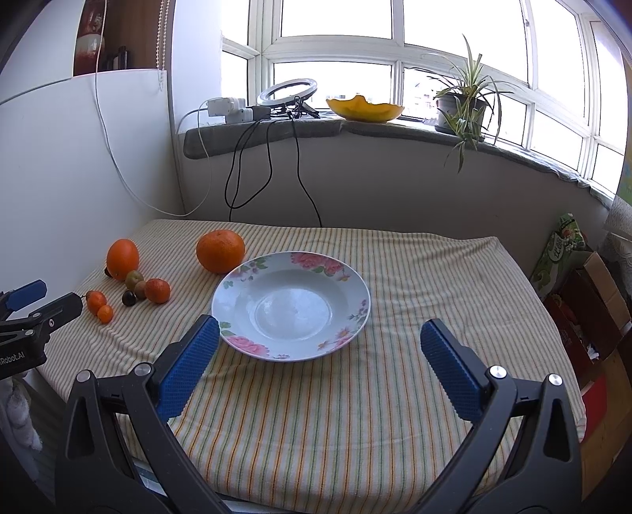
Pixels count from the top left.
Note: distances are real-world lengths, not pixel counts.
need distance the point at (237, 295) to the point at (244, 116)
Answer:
47.4 cm
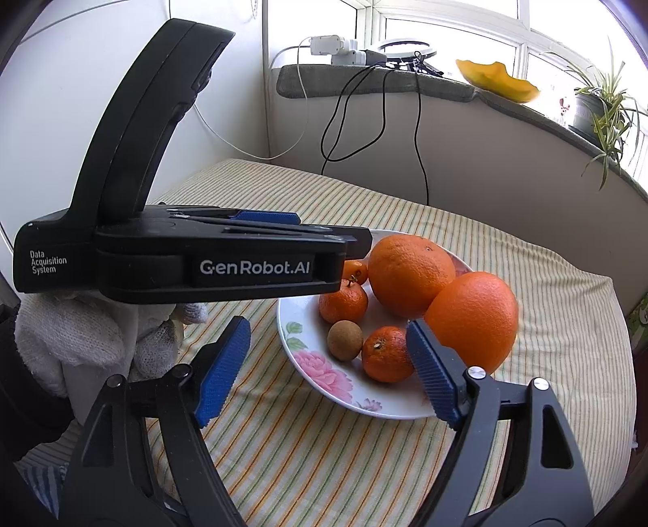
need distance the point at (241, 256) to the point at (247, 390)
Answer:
13.1 cm
